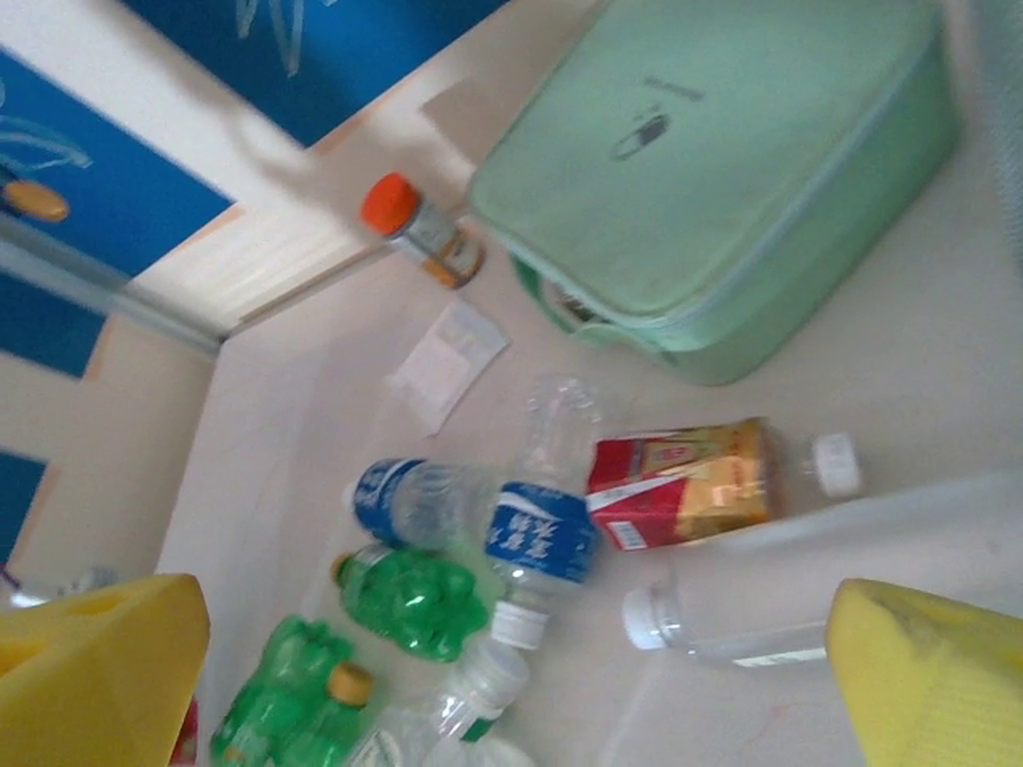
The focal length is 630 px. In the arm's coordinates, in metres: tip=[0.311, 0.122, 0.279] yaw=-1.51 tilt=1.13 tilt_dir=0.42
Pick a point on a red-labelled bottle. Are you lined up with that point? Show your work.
Red-labelled bottle: pixel (680, 486)
Going straight down, the gripper lands at: (870, 708)
Gap right in the picture ~ -0.050 m
Gap up in the picture ~ 0.097 m
Picture right, in the arm's axes = (cos(yaw), sin(yaw)) = (cos(-1.51), sin(-1.51)) = (0.061, -0.998)
Picture up, in the arm's axes = (-sin(yaw), cos(yaw)) = (0.998, 0.061)
Move = gap right * picture right + gap up * picture up = -0.050 * (0.061, -0.998) + 0.097 * (0.998, 0.061) = (0.094, 0.056) m
New position = tip + move = (0.311, 0.122) + (0.094, 0.056) = (0.405, 0.178) m
Distance to move = sqrt(0.094**2 + 0.056**2) = 0.109 m
Lined up (within 0.02 m)? 0.109 >= 0.02, so no
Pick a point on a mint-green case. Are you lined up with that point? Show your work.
Mint-green case: pixel (720, 160)
Going straight down, the gripper lands at: (870, 708)
Gap right in the picture ~ 0.011 m, ignoring height (the point only appears left of the landing spot because of the viewpoint)
Gap up in the picture ~ 0.261 m
Picture right, in the arm's axes = (cos(yaw), sin(yaw)) = (cos(-1.51), sin(-1.51)) = (0.061, -0.998)
Picture up, in the arm's axes = (-sin(yaw), cos(yaw)) = (0.998, 0.061)
Move = gap right * picture right + gap up * picture up = 0.011 * (0.061, -0.998) + 0.261 * (0.998, 0.061) = (0.261, 0.005) m
New position = tip + move = (0.311, 0.122) + (0.261, 0.005) = (0.572, 0.127) m
Distance to move = sqrt(0.261**2 + 0.005**2) = 0.261 m
Lined up (within 0.02 m)? 0.261 >= 0.02, so no
